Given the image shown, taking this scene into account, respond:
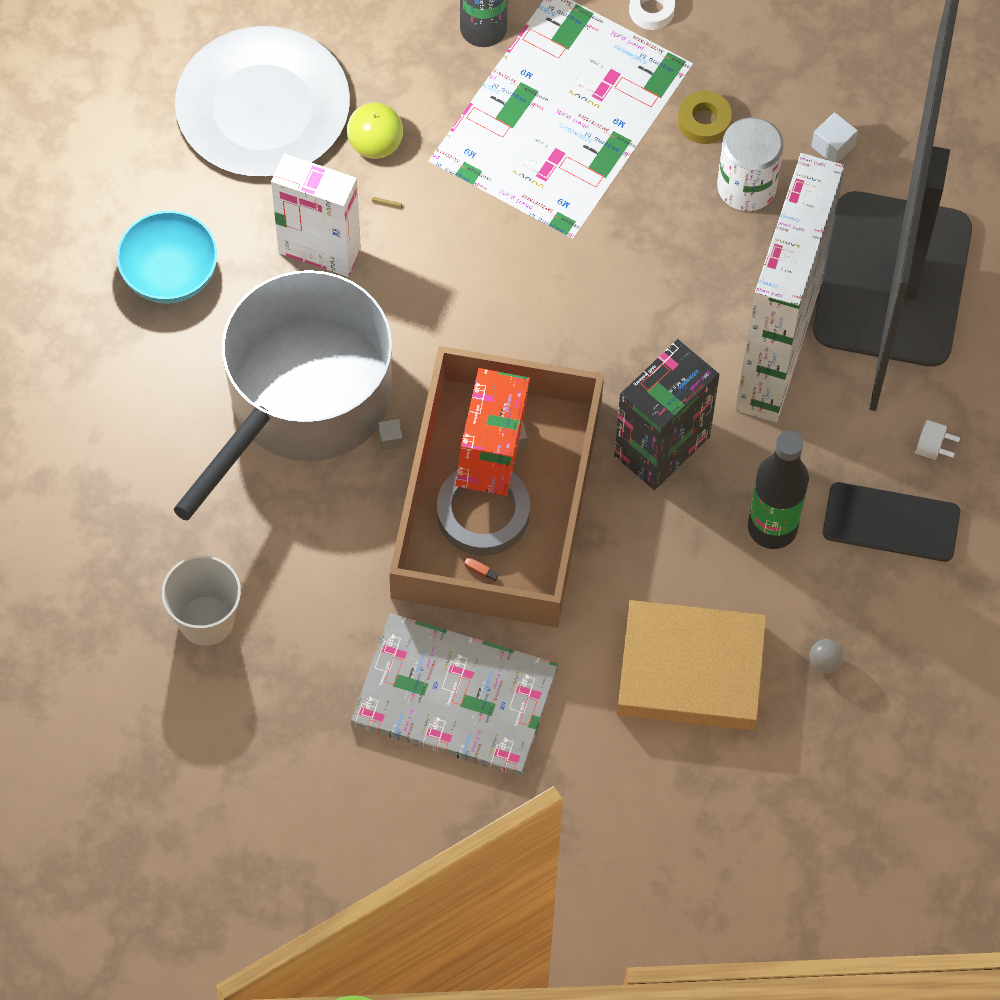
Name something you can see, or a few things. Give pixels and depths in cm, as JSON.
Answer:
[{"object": "monitor", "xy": [876, 250], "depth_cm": 414.2}, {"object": "block", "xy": [834, 138], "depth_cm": 417.4}]

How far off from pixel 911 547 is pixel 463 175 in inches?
28.93

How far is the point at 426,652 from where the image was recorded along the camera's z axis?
3.909 meters

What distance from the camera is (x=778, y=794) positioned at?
12.659 feet

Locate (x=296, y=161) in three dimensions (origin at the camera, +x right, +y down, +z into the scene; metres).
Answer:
(-0.241, -0.401, 3.993)

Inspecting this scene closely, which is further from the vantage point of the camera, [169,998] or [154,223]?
[154,223]

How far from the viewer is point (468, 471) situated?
392.8cm

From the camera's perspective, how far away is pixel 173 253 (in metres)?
4.138

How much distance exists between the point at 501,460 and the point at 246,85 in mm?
665

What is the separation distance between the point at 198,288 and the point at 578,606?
606mm

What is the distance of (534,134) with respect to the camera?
4217mm

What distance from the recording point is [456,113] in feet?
13.876

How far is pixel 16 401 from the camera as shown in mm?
4057

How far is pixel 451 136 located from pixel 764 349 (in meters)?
0.561

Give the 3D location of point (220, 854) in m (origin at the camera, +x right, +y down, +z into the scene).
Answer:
(-0.317, 0.402, 3.823)

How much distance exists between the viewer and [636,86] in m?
4.248

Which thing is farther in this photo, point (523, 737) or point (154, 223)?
point (154, 223)
